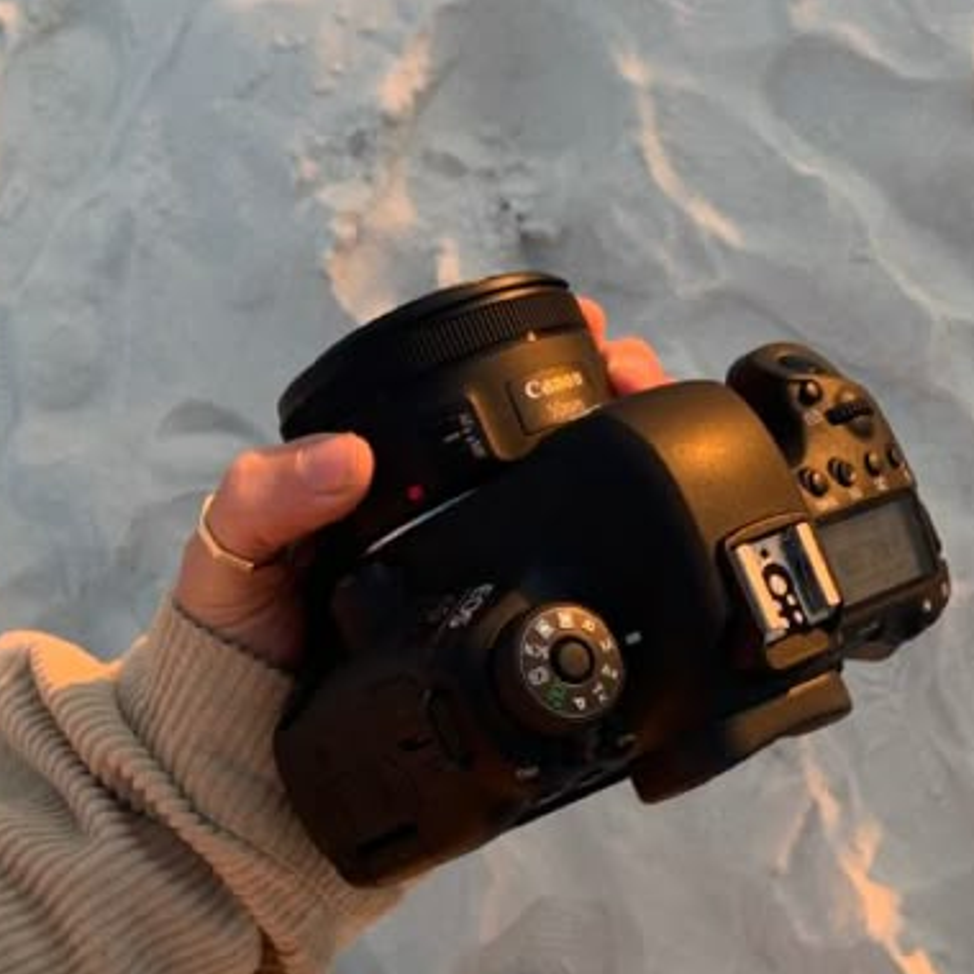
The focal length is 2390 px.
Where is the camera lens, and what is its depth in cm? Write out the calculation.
Location: (447, 398)
Endpoints: (313, 565), (580, 306)
Size in the image = sqrt((580 - 313)^2 + (565 - 306)^2) = 372 px
Actual size: about 7.7 cm
Depth = focal length * actual size / size in the image = 2390 * 7.7 / 372 = 49.5 cm
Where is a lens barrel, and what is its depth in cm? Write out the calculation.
Location: (424, 347)
Endpoints: (278, 411), (567, 288)
Size in the image = sqrt((567 - 278)^2 + (411 - 288)^2) = 314 px
Actual size: about 6.6 cm
Depth = focal length * actual size / size in the image = 2390 * 6.6 / 314 = 50.2 cm
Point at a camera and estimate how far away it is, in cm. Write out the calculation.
Location: (577, 575)
Endpoints: (285, 708), (906, 457)
Size in the image = sqrt((906 - 285)^2 + (708 - 457)^2) = 670 px
Actual size: about 13.8 cm
Depth = focal length * actual size / size in the image = 2390 * 13.8 / 670 = 49.2 cm
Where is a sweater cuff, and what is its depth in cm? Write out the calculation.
Location: (234, 752)
Endpoints: (147, 631), (362, 931)
Size in the image = sqrt((362 - 147)^2 + (931 - 631)^2) = 369 px
Actual size: about 7.9 cm
Depth = focal length * actual size / size in the image = 2390 * 7.9 / 369 = 51.2 cm
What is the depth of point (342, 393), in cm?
50.1
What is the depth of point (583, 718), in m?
0.481
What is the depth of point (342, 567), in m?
0.514
